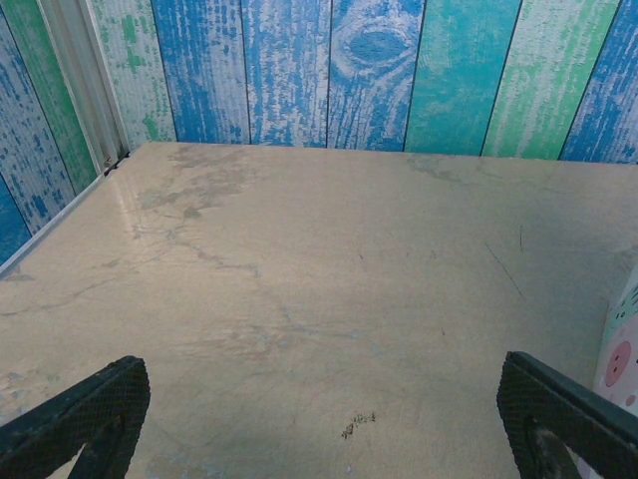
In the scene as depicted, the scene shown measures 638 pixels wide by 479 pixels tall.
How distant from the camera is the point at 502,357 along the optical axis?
235 mm

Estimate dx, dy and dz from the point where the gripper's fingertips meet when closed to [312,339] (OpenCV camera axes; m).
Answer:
(-0.006, 0.029, 0.148)

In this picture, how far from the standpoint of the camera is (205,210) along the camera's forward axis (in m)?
0.357

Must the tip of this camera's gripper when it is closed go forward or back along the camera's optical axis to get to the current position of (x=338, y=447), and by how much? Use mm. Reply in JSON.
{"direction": "forward", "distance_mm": 95}

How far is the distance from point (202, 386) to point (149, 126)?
382mm

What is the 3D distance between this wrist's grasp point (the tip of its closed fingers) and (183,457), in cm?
13.3

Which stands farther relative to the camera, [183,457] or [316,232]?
[316,232]

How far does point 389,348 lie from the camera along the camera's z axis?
0.239 metres

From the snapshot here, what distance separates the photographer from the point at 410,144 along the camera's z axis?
0.477 m

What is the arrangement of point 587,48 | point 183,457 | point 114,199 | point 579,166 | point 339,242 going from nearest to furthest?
point 183,457 → point 339,242 → point 114,199 → point 587,48 → point 579,166

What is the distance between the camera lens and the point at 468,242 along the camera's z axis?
1.068 ft

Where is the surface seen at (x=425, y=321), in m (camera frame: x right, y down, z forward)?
(0.069, 0.054, 0.257)

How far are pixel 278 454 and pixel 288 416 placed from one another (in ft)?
0.065

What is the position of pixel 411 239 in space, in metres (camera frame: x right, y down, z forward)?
(0.076, -0.001, 0.328)

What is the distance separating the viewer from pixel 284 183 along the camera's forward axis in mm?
398

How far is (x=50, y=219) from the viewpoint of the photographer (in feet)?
1.353

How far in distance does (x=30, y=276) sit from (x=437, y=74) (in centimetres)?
42.9

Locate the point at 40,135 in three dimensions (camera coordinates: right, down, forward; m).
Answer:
(-0.286, -0.107, 0.393)

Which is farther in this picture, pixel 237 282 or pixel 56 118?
pixel 56 118

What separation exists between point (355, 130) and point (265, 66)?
0.126 meters

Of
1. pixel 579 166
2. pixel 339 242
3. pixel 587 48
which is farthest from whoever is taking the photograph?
pixel 579 166

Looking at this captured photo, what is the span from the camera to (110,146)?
18.74 inches

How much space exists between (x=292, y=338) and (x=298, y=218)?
13.4 cm

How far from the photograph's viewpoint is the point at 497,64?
0.420 m

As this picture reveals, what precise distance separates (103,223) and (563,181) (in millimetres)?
461

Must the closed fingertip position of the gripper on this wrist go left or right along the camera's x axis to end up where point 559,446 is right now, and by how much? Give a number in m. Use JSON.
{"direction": "right", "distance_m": 0.049}

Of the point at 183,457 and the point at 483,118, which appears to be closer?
the point at 183,457
